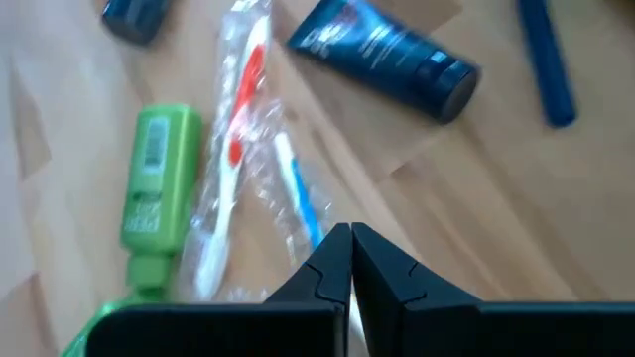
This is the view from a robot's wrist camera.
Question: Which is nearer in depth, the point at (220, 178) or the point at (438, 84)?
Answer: the point at (438, 84)

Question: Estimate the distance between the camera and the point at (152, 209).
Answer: 165 millimetres

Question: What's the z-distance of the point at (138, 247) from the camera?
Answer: 164 millimetres

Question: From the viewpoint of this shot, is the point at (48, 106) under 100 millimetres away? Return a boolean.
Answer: false

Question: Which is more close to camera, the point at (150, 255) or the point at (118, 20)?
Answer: the point at (150, 255)

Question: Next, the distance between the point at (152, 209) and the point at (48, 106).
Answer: 157 millimetres

